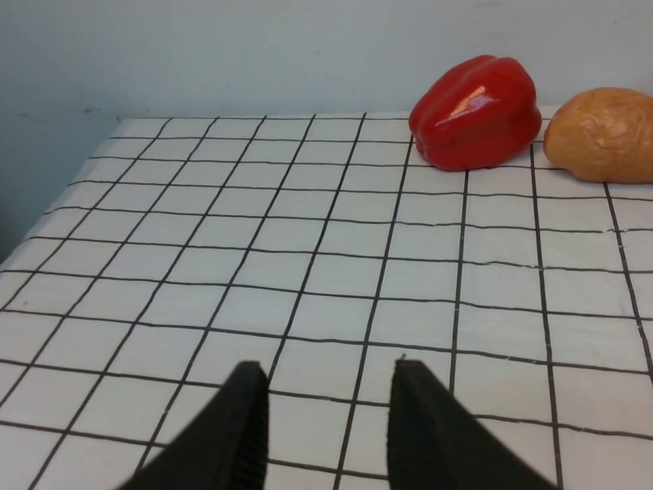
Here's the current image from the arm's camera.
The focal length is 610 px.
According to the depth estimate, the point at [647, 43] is 49.8 cm from the camera.
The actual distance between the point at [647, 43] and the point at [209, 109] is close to 37.9 cm.
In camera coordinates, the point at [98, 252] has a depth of 41.9 cm.
